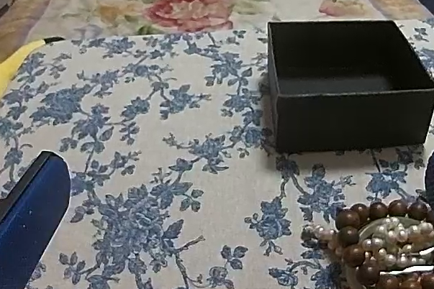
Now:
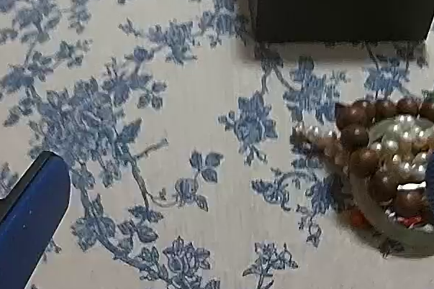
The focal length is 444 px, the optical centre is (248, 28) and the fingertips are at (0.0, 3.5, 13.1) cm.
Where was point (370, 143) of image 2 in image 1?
[361, 240]
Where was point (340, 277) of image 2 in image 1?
out of view
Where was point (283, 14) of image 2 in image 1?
[298, 131]
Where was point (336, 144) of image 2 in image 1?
[336, 239]
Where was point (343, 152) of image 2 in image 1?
[340, 247]
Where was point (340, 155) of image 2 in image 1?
[338, 248]
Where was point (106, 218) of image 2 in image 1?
out of view
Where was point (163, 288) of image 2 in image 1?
out of view
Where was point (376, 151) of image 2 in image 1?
[365, 246]
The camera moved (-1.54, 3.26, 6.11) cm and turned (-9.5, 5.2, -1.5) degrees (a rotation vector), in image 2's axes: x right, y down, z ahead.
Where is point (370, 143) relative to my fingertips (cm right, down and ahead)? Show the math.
In image 1: (361, 240)
Lens distortion: too large to triangulate
Depth by eye ≈ 20.0 cm
Right of the camera ≈ 5.8 cm
Down from the camera ≈ 5.4 cm
From the fingertips = (right, down, depth) − fingertips = (5.8, 5.4, 20.0) − (0.0, 3.5, 13.1) = (5.8, 1.9, 6.9) cm
Between the fingers? no
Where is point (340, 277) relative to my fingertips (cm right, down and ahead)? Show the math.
In image 1: out of view, so can't triangulate
Depth by eye ≈ 16.5 cm
Right of the camera ≈ 3.9 cm
Down from the camera ≈ 10.7 cm
From the fingertips = (right, down, depth) − fingertips = (3.9, 10.7, 16.5) − (0.0, 3.5, 13.1) = (3.9, 7.2, 3.4) cm
Between the fingers? no
